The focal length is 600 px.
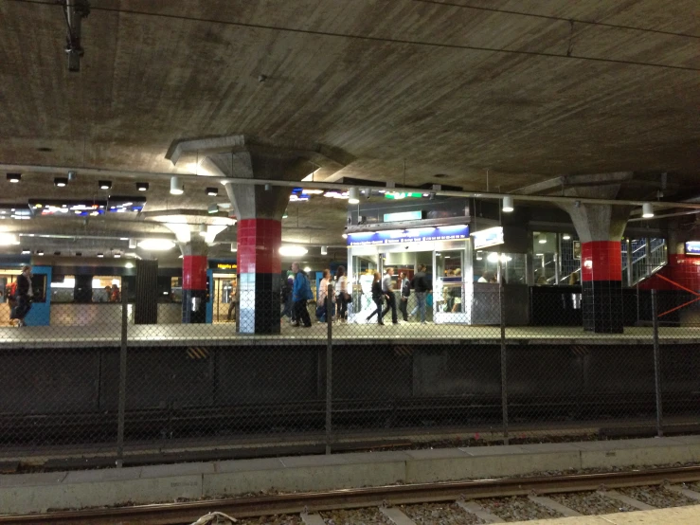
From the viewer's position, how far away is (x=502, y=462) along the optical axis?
6.91 meters

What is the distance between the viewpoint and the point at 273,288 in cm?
1424

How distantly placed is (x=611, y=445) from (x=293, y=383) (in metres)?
4.80

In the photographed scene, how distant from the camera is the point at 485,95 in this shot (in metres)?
10.4

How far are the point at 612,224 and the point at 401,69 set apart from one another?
406 inches

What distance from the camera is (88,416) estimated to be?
340 inches

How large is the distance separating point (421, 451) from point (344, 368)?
10.1ft

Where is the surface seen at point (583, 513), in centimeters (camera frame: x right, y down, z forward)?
(223, 239, 576)

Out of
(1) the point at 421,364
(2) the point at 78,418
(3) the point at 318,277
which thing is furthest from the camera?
(3) the point at 318,277

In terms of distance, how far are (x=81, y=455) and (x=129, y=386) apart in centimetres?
181

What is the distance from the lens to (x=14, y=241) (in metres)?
27.8

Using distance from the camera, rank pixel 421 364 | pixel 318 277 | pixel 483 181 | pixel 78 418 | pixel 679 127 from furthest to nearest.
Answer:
pixel 318 277 > pixel 483 181 > pixel 679 127 > pixel 421 364 > pixel 78 418

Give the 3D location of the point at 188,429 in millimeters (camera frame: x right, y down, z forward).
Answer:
(-2386, 2463, 8898)

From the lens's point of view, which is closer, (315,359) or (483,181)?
(315,359)

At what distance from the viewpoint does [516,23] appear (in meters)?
7.79

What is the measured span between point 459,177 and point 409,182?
61.4 inches

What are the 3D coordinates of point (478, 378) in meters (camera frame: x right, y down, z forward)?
(2.24, 2.02, 10.52)

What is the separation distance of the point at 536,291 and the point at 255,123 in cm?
1168

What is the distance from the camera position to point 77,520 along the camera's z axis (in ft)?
17.4

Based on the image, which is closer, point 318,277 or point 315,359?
point 315,359

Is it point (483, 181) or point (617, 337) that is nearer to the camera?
point (617, 337)

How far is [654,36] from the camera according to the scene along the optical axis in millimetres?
8148

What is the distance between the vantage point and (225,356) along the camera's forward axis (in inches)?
378
